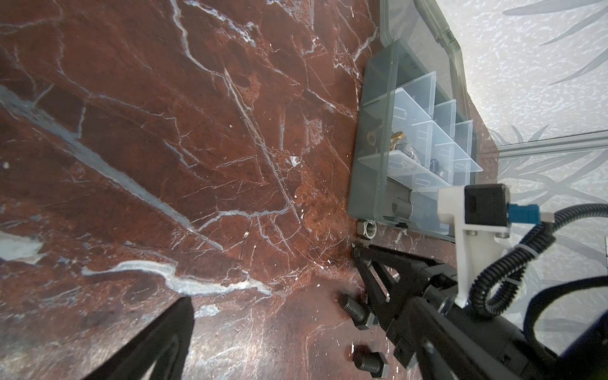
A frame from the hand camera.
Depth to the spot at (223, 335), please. 0.167 m
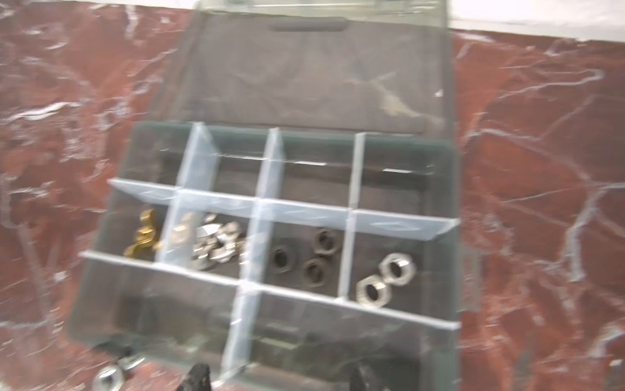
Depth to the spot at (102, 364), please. 0.243 m
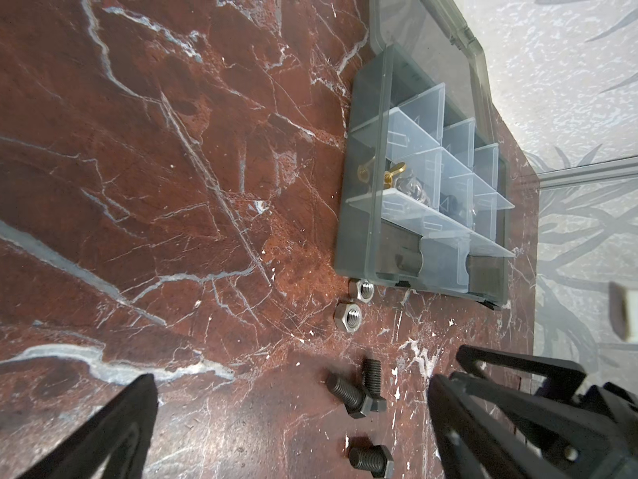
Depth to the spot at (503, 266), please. 0.407 m
